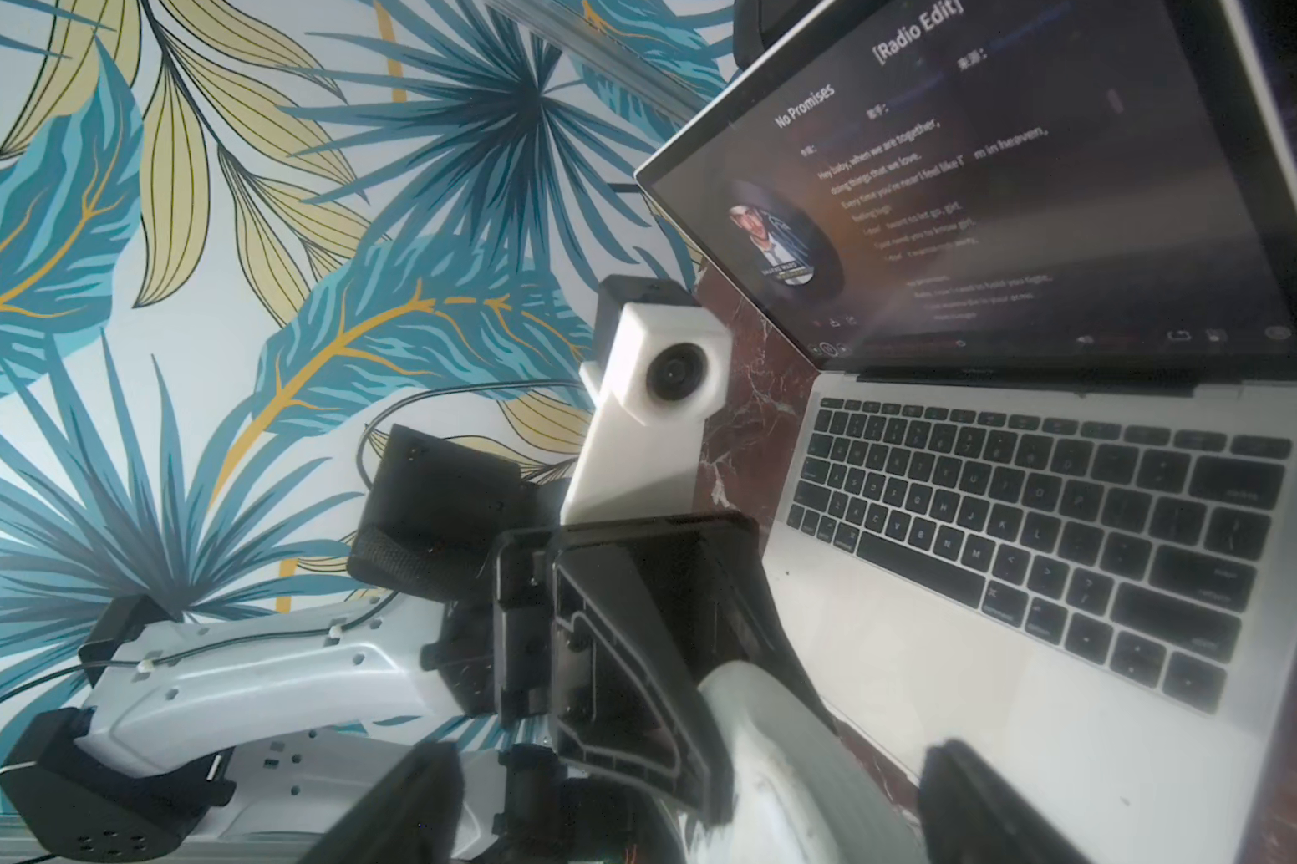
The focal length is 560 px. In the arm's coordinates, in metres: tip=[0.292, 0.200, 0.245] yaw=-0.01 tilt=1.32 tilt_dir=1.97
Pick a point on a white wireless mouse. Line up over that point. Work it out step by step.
White wireless mouse: pixel (801, 805)
Where the gripper would land: (808, 783)
Error right in the image ≈ 0.000 m
Error up in the image ≈ -0.003 m
Image right, in the arm's axes = (cos(yaw), sin(yaw)) = (cos(-0.01), sin(-0.01)) = (1.000, -0.010)
Image up, in the arm's axes = (-sin(yaw), cos(yaw)) = (0.010, 1.000)
Move = error right × image right + error up × image up = 0.000 × (1.000, -0.010) + (-0.003) × (0.010, 1.000) = (0.000, -0.003) m
Goal = tip + move = (0.292, 0.200) + (0.000, -0.003) = (0.292, 0.197) m
Distance to move = √(0.000² + (-0.003)²) = 0.003 m
Lined up before the move (within 0.02 m)? 0.003 < 0.02, so yes
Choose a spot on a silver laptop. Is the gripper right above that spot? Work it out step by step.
Silver laptop: pixel (1024, 734)
Where the gripper would land: (808, 783)
Error right in the image ≈ -0.069 m, ignoring height (the point only appears right of the landing spot because of the viewpoint)
Error up in the image ≈ 0.040 m
Image right, in the arm's axes = (cos(yaw), sin(yaw)) = (cos(-0.01), sin(-0.01)) = (1.000, -0.010)
Image up, in the arm's axes = (-sin(yaw), cos(yaw)) = (0.010, 1.000)
Move = error right × image right + error up × image up = -0.069 × (1.000, -0.010) + 0.040 × (0.010, 1.000) = (-0.069, 0.041) m
Goal = tip + move = (0.292, 0.200) + (-0.069, 0.041) = (0.223, 0.241) m
Distance to move = √((-0.069)² + 0.041²) = 0.080 m
Lined up (within 0.02 m)? 0.080 ≥ 0.02, so no
